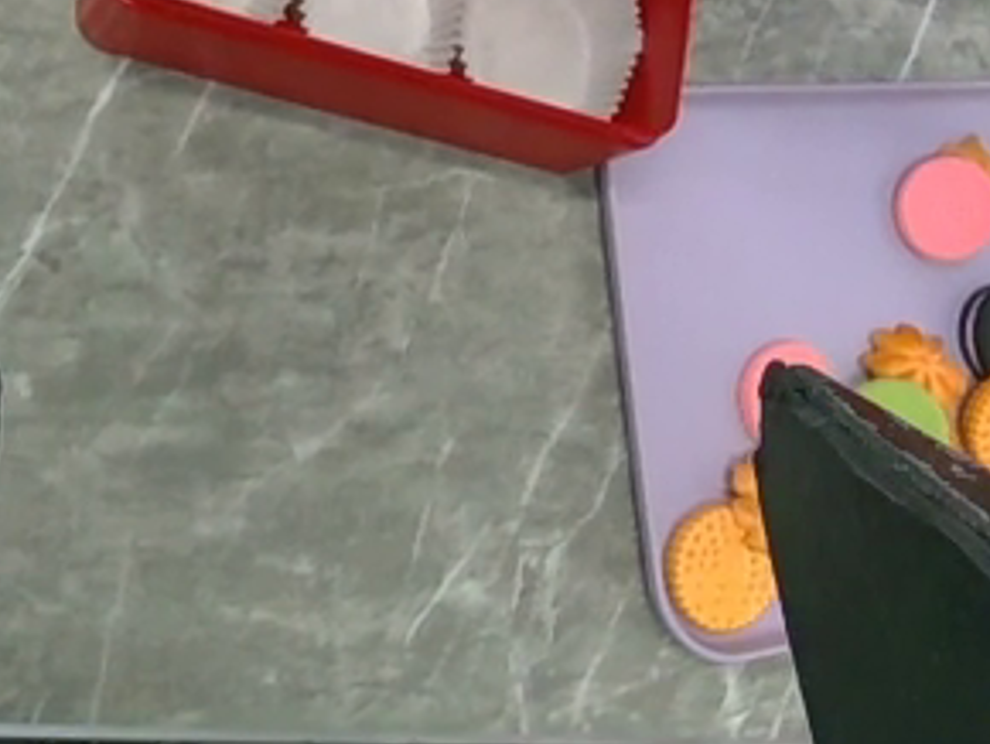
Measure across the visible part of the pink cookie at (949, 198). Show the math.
Actual size ≈ 4.6 cm
Edge pixels: (949, 155), (949, 261)
Size in the image = 261 − 155 = 106 px
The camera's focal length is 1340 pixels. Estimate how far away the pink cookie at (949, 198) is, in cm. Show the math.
Distance = focal length × actual size / size in the image = 1340 × 4.6 / 106 = 58.2 cm
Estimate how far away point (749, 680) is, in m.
0.517
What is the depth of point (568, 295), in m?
0.507
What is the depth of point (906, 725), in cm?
10.4
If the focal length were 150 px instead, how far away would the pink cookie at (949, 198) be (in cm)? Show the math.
Distance = focal length × actual size / size in the image = 150 × 4.6 / 106 = 6.5 cm
